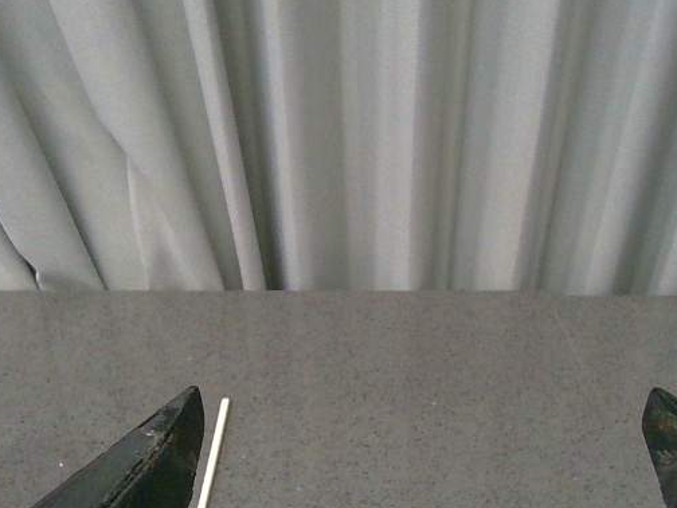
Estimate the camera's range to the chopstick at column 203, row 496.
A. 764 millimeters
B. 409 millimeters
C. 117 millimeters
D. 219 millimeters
B
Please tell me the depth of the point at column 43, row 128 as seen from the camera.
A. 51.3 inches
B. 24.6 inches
B
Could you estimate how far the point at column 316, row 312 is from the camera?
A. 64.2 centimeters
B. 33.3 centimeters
A
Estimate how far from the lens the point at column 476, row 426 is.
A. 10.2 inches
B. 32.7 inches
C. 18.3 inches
C
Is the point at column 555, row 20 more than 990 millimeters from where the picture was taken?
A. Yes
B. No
B
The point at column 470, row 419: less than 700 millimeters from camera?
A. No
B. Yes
B
